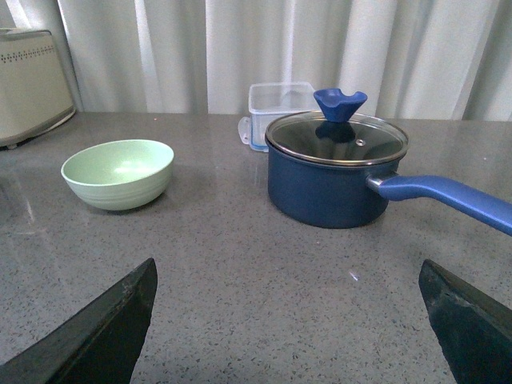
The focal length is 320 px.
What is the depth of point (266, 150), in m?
0.568
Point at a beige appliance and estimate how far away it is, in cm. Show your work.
Location: (36, 103)
Edges: (37, 30), (37, 134)
Size in the image = 134 - 30 = 104 px
True size: about 21.0 cm
Distance = focal length * true size / size in the image = 320 * 21.0 / 104 = 64.6 cm
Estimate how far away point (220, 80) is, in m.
0.723
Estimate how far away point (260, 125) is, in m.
0.552
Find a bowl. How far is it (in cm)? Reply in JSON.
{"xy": [120, 175], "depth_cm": 46.4}
